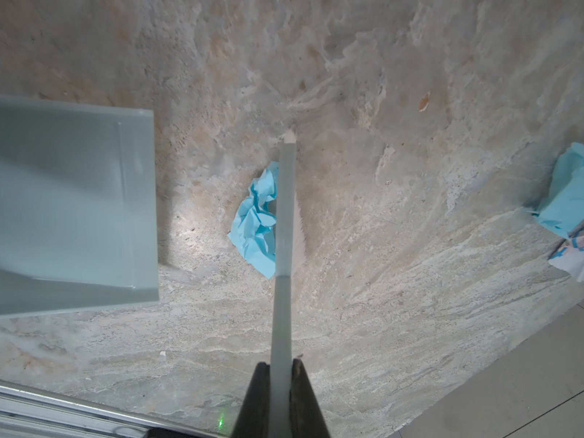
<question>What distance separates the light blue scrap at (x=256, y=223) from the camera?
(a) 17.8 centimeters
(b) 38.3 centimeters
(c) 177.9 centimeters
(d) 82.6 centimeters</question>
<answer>(a)</answer>
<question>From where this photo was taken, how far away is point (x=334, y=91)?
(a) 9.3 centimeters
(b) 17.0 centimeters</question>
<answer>(b)</answer>
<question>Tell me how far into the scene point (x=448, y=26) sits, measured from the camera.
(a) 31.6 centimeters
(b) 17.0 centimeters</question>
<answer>(b)</answer>
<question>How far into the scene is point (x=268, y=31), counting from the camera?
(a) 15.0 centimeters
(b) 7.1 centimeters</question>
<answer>(a)</answer>
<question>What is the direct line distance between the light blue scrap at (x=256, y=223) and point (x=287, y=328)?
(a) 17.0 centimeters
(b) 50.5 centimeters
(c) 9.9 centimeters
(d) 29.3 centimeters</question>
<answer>(c)</answer>
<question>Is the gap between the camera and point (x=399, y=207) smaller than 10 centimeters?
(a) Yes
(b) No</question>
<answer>(b)</answer>
